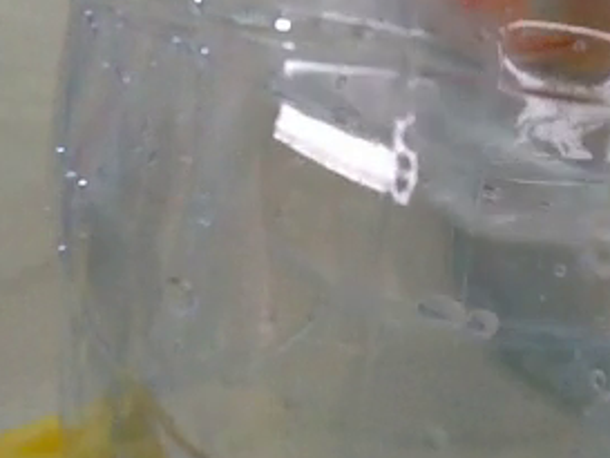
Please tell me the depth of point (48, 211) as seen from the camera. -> 0.546 m
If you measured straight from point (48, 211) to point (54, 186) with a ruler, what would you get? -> 0.016 m
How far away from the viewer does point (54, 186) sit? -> 0.552 m
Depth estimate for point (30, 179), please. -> 0.558 m
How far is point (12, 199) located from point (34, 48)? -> 0.115 m
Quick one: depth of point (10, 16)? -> 0.618 m
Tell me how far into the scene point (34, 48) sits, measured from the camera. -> 0.603 m
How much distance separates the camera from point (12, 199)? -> 0.553 m
